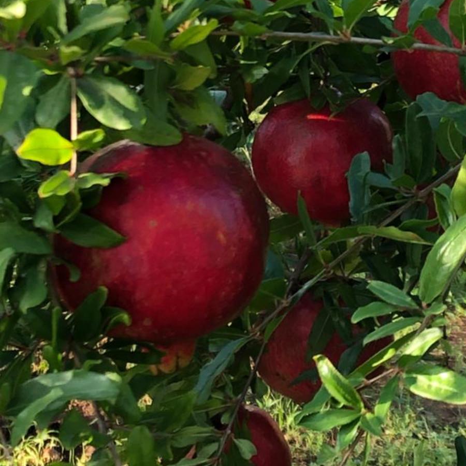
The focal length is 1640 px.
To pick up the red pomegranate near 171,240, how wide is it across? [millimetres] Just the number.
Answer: 94
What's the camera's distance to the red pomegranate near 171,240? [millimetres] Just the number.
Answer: 712
